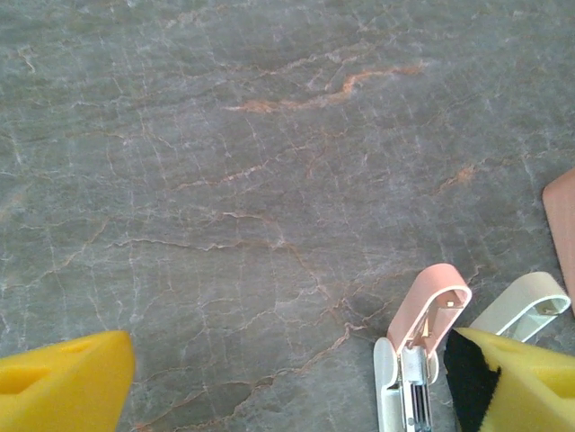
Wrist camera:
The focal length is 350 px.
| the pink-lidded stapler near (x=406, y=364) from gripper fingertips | 0.13 m |
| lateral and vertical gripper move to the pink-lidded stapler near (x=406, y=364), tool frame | 0.07 m to the right, 0.09 m down |
